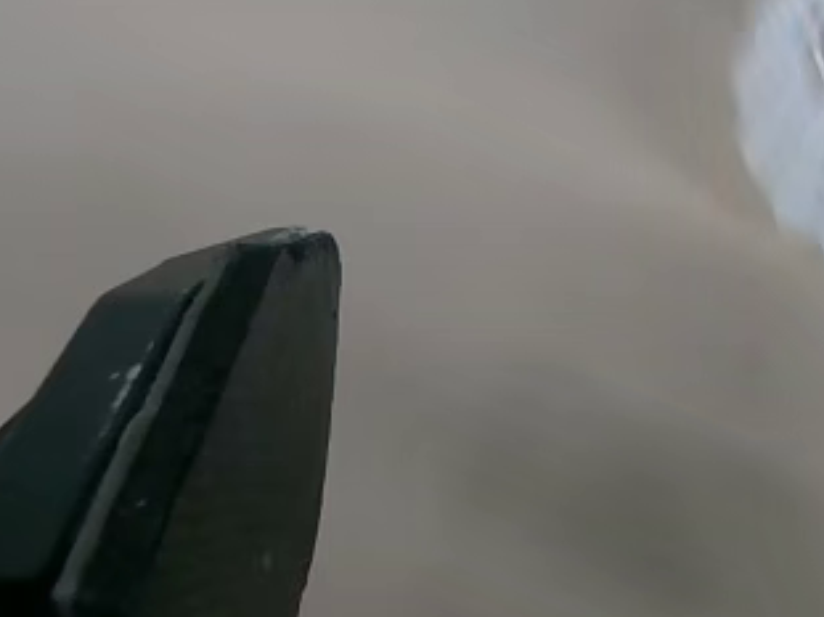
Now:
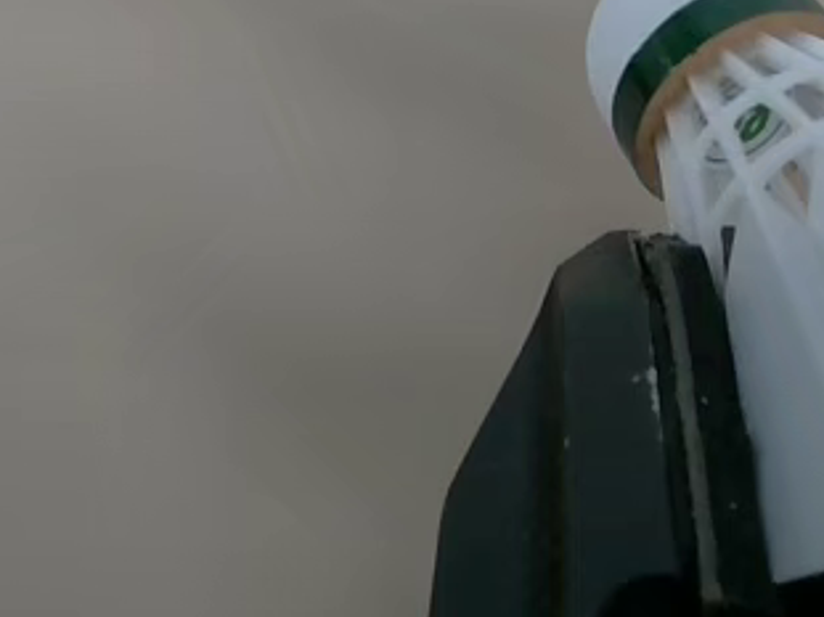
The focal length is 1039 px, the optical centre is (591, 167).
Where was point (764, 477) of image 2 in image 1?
moved
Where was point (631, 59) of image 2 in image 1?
moved
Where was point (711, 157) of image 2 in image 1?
moved
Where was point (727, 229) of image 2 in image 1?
moved
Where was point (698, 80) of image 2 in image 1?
moved
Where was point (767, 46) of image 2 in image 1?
moved
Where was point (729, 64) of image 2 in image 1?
moved
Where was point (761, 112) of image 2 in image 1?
moved
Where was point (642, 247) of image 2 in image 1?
on the gripper
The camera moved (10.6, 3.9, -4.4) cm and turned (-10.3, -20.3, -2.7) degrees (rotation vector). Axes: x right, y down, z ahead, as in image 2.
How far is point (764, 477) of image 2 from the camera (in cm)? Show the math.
In image 1: it moved, so can't triangulate
Depth by eye ≈ 6.2 cm
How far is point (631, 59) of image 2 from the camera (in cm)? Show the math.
In image 1: it moved, so can't triangulate
Depth by eye ≈ 9.7 cm
